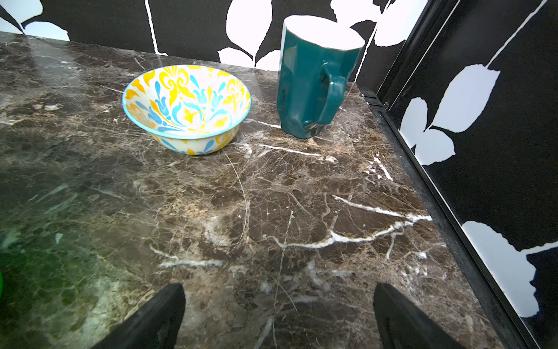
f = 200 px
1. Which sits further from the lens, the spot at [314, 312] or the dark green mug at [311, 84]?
dark green mug at [311, 84]
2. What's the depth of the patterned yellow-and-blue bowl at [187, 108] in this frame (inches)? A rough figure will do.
10
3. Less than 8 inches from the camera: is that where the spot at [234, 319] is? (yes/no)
Yes
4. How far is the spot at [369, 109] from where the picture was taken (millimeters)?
347
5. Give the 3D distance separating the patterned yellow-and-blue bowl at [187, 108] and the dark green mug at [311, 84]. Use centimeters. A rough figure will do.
15
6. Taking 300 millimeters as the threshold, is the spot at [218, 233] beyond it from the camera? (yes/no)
No
